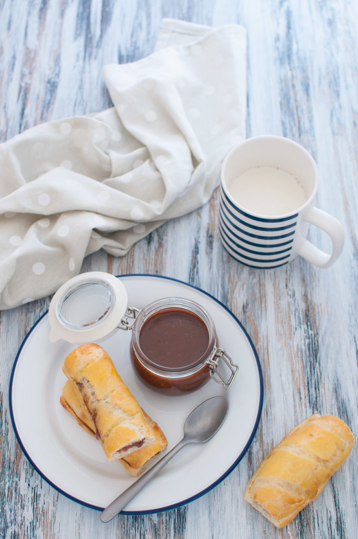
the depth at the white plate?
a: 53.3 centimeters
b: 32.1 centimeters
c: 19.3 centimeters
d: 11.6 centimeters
a
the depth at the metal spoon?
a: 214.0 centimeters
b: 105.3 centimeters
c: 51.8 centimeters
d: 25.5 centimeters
c
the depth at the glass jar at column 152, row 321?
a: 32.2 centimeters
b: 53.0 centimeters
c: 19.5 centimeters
b
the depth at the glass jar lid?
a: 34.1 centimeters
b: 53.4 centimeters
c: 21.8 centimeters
b
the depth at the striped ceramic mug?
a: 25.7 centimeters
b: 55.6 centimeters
b
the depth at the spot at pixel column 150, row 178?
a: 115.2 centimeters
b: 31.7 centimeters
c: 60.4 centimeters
c
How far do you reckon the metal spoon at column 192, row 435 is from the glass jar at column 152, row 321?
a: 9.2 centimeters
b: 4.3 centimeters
a
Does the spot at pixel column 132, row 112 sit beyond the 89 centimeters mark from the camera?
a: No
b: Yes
a
